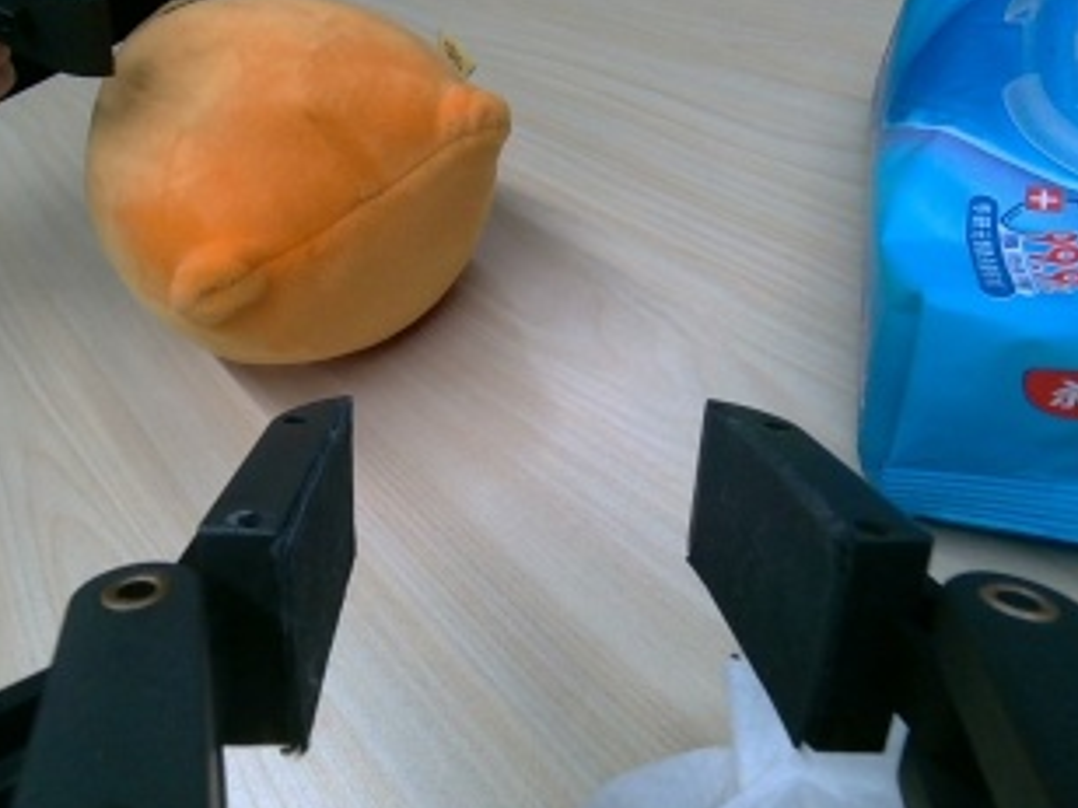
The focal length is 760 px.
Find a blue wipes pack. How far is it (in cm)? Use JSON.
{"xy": [1027, 414], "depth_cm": 14.9}
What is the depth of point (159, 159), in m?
0.209
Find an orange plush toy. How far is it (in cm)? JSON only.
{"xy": [299, 134], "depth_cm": 20.4}
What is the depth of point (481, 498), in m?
0.217
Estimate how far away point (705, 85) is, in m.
0.337
